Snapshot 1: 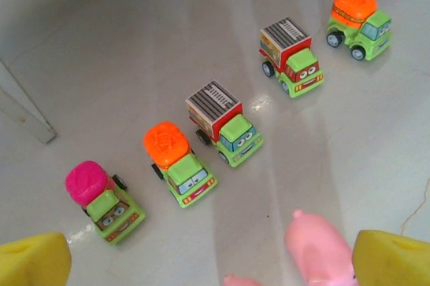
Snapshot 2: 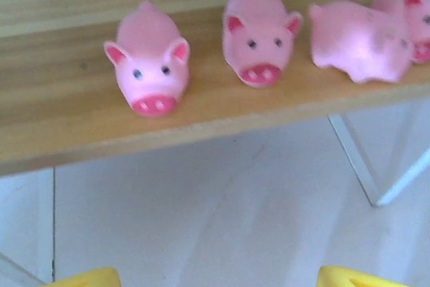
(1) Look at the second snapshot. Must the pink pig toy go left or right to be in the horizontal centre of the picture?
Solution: Right.
